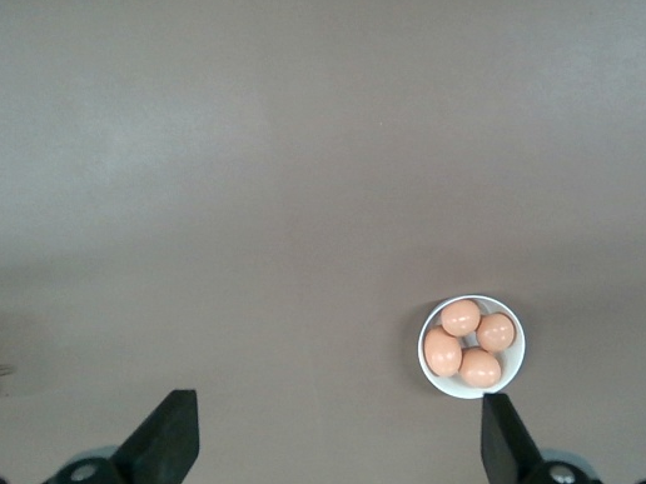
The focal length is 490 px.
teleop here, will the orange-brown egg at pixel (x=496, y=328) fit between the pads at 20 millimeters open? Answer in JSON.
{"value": false}
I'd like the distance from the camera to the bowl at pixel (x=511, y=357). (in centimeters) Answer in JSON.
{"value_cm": 54.8}
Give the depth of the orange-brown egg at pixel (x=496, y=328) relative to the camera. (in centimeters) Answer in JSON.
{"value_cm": 53.5}
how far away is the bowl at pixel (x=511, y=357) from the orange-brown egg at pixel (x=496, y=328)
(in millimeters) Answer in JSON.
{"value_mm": 43}
